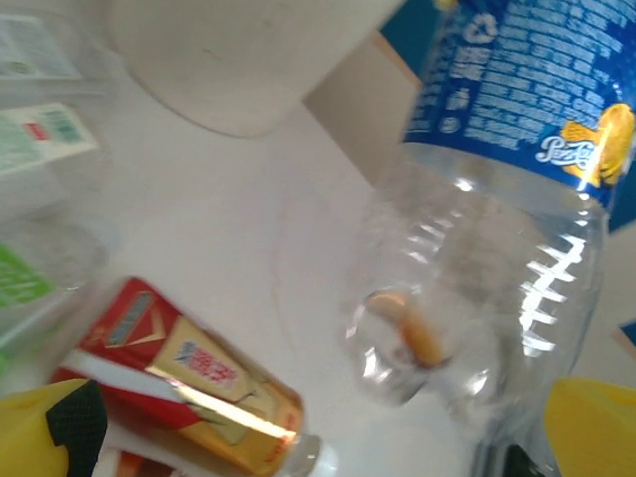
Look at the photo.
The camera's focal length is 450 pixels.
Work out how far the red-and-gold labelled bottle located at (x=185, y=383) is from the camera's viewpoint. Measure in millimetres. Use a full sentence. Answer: From the viewpoint of this photo, the red-and-gold labelled bottle located at (x=185, y=383) is 238 millimeters away.
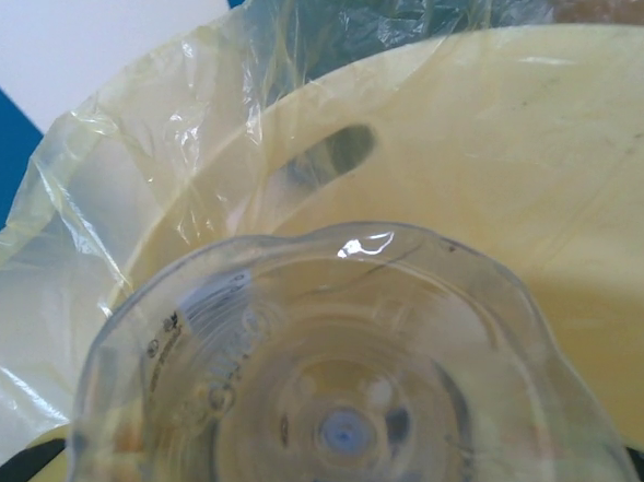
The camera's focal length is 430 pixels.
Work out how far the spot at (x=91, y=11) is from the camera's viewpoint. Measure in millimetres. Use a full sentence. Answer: From the viewpoint of this photo, the spot at (x=91, y=11) is 190 millimeters away.
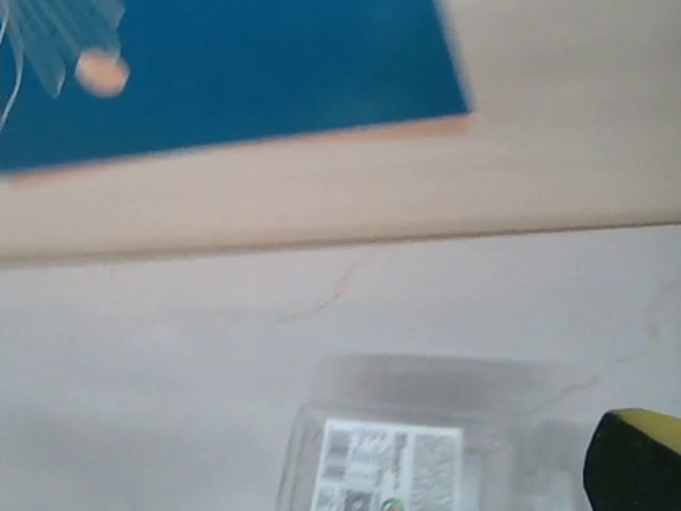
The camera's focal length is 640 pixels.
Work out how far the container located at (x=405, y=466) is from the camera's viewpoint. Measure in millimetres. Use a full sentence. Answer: From the viewpoint of this photo, the container located at (x=405, y=466) is 380 millimeters away.
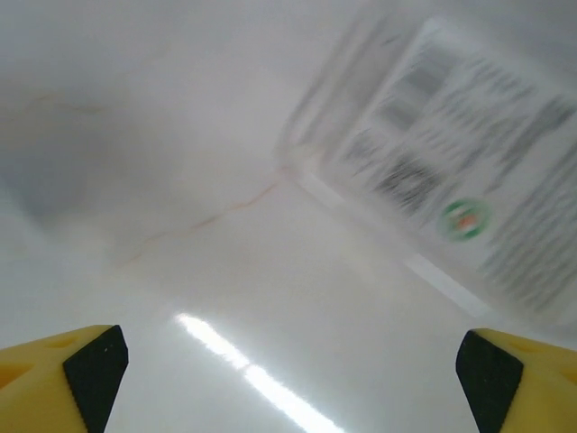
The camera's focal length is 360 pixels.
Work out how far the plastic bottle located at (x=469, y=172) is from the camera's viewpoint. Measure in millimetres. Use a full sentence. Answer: From the viewpoint of this photo, the plastic bottle located at (x=469, y=172) is 156 millimeters away.
